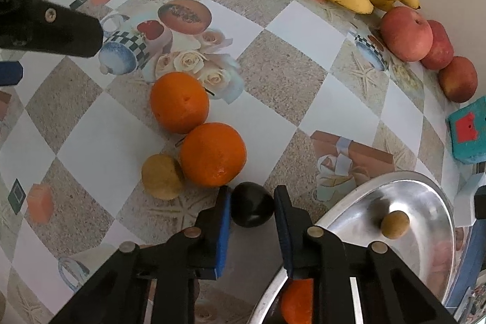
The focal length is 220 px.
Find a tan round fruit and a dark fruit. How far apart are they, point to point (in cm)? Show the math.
Tan round fruit: pixel (161, 173), depth ≈ 10.5 cm
Dark fruit: pixel (252, 202), depth ≈ 11.4 cm
Gap across the image ≈ 5.1 cm
Depth gap = 11.4 − 10.5 = 0.9 cm
Distance = √(gap across the image² + depth gap²) = √(5.1² + 0.9²) = 5.2 cm
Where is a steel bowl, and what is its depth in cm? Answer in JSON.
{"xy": [423, 236], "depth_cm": 14.6}
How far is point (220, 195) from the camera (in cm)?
10.7
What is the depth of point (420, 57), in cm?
18.4
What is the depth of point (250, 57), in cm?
15.7
